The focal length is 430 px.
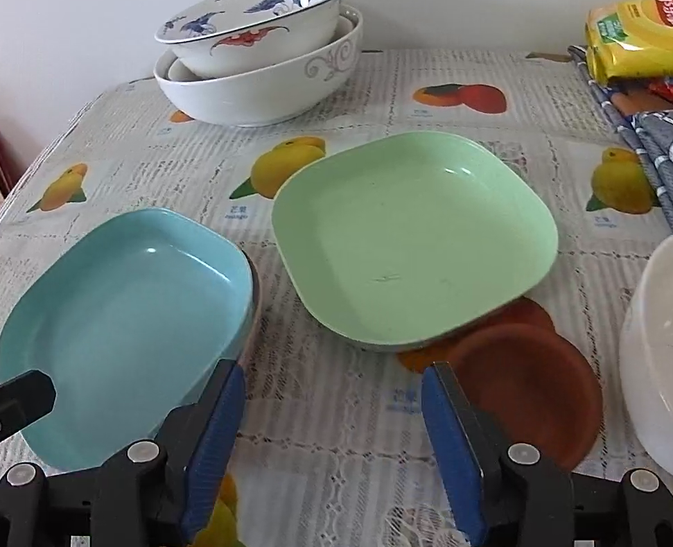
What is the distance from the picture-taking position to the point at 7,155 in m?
0.616

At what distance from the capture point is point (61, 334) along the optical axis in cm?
22.1

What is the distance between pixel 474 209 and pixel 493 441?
19.8 cm

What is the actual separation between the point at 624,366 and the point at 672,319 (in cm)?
6.7

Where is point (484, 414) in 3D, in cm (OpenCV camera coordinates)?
(3.4, 3.2, 9.1)

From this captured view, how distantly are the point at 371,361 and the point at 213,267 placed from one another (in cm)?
10.2

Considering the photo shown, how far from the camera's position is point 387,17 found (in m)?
0.414

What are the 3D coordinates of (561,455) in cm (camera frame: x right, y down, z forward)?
(8.8, 7.2, 14.0)

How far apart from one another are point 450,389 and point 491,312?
0.092 m

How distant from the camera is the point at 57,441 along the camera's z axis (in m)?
0.172

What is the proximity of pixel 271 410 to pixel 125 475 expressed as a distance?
13.6cm

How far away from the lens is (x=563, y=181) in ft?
0.858

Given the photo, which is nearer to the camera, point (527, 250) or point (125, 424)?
point (125, 424)

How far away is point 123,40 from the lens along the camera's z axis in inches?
17.89

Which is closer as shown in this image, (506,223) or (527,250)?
(527,250)

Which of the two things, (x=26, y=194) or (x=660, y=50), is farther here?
(x=26, y=194)

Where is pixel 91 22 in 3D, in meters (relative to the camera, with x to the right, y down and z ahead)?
(-0.332, -0.337, 0.433)

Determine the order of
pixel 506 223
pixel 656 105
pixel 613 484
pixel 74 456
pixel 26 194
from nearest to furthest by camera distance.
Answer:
pixel 613 484, pixel 74 456, pixel 506 223, pixel 656 105, pixel 26 194

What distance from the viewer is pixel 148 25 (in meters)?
0.440

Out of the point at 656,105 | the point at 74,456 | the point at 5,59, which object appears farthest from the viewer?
the point at 5,59

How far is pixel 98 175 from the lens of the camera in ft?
1.170

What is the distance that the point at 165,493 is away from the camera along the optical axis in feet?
0.226

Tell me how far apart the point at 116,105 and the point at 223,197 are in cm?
29.8
